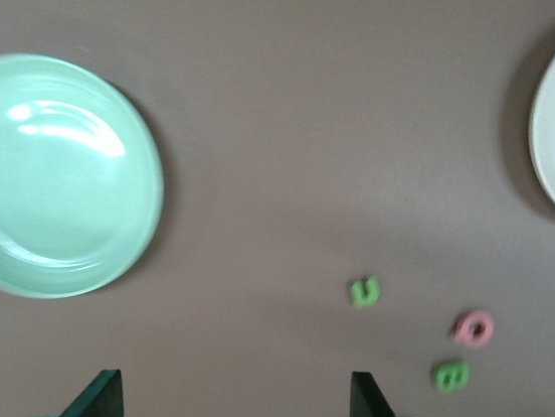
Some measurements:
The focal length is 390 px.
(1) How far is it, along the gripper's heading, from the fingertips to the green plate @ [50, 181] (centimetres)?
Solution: 18.5 centimetres.
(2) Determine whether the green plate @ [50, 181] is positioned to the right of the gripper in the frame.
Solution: No.
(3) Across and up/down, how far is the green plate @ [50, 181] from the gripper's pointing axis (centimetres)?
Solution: Left: 17.4 centimetres, up: 10.3 centimetres.
